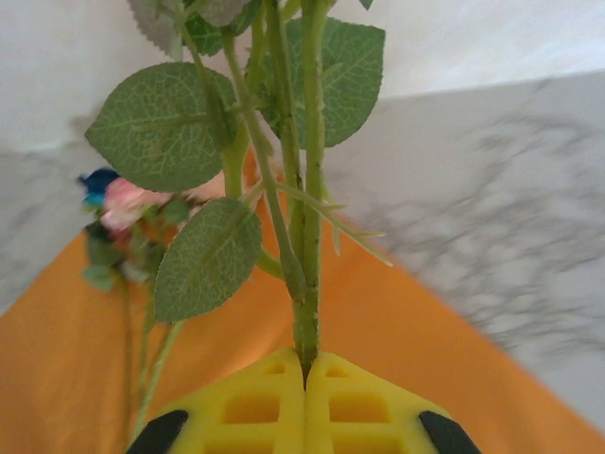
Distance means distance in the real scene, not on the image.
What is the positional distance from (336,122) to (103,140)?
0.06 m

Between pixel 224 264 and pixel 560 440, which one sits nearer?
pixel 224 264

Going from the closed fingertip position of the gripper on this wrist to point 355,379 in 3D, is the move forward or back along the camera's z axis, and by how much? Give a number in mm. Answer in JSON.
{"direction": "back", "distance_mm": 18}

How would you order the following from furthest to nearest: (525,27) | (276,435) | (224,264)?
(525,27), (224,264), (276,435)

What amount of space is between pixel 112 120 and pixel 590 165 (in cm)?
39.0

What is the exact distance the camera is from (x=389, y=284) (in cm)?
34.0

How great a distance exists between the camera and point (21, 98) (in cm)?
44.0

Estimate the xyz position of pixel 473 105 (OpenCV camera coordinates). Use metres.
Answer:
(0.176, -0.128, 0.381)

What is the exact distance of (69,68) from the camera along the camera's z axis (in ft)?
1.28

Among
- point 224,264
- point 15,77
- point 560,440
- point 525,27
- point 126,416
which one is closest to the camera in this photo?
point 224,264

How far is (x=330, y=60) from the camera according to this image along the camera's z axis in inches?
3.76

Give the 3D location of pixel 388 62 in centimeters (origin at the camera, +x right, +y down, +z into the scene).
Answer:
(8.4, -16.4, 36.3)

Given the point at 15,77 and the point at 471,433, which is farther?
the point at 15,77

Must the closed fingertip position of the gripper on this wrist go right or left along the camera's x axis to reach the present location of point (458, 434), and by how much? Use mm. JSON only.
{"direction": "right", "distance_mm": 24}

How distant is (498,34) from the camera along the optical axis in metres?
0.33

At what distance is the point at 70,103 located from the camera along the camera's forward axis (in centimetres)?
44.3

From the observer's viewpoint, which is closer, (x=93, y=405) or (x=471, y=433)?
(x=471, y=433)

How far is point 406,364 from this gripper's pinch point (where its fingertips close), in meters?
0.25

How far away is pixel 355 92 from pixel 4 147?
0.65 m

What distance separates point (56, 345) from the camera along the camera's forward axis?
42.0cm

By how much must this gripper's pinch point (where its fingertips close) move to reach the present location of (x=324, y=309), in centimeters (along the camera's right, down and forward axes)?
(2.0, 3.8, 25.4)

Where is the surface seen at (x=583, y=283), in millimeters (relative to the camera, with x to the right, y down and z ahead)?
(230, 43, 301)

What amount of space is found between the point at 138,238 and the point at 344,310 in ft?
0.74

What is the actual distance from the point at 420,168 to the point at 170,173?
0.32 m

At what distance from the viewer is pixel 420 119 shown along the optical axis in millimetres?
391

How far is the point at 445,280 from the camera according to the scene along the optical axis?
331 millimetres

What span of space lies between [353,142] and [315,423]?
0.37 m
